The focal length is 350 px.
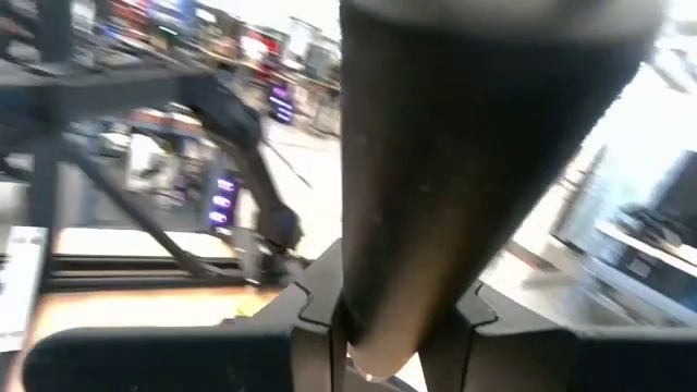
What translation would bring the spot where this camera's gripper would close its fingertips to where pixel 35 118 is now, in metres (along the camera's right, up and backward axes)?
(-0.245, 0.075, -0.155)

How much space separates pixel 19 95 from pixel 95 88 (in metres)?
0.052

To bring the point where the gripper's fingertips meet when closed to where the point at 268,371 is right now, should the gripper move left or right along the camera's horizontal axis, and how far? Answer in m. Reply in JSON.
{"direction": "left", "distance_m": 0.018}

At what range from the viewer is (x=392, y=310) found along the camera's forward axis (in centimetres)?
6.9

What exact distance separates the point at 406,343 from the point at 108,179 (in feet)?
1.802

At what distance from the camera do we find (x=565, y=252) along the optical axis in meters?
3.841

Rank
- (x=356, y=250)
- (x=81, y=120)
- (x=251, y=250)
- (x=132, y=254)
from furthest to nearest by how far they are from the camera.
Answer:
1. (x=251, y=250)
2. (x=132, y=254)
3. (x=81, y=120)
4. (x=356, y=250)

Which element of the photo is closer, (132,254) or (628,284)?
(132,254)

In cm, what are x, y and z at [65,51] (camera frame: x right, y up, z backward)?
(-33.4, 16.9, -41.7)

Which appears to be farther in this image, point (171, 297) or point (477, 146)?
point (171, 297)

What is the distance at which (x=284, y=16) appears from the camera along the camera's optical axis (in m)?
3.980

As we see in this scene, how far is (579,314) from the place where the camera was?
3.112 meters

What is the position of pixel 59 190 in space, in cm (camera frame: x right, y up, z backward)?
(-38.6, 0.5, -46.9)

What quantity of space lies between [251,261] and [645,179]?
4.305m

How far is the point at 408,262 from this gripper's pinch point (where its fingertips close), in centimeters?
5.5

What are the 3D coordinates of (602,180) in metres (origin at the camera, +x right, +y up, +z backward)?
(2.762, 0.146, -3.783)

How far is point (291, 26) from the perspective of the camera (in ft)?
13.320

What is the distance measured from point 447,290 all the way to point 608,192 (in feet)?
15.097

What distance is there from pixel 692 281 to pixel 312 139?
162.85 inches

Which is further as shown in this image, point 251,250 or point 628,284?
point 628,284

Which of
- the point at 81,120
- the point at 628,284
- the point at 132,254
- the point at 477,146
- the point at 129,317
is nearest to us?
the point at 477,146

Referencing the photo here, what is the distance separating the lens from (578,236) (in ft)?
12.514

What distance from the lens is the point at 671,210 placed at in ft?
10.862

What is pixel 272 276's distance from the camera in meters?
0.685

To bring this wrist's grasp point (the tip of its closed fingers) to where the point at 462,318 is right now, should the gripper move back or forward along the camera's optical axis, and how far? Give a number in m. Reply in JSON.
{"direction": "back", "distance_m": 0.045}

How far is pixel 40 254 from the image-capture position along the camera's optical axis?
1.549ft

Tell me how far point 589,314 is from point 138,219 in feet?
12.413
